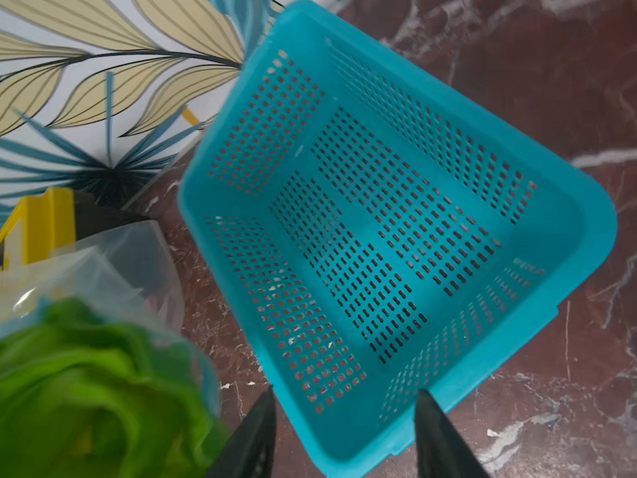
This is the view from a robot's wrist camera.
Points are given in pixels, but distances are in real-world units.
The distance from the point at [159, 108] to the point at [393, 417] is 22.3 in.
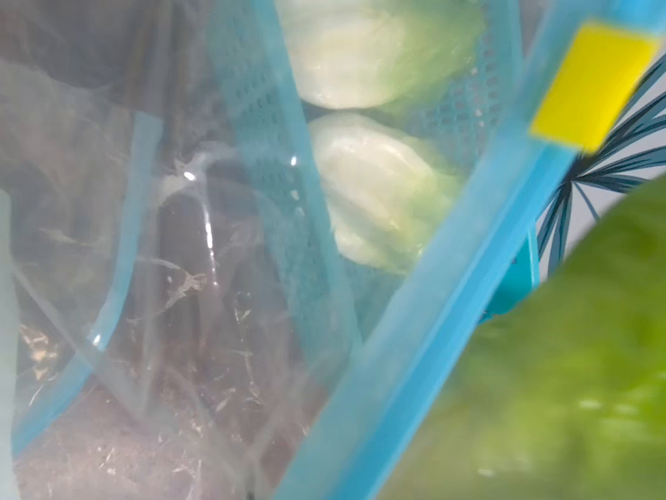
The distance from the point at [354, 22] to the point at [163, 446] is 10.4 in.
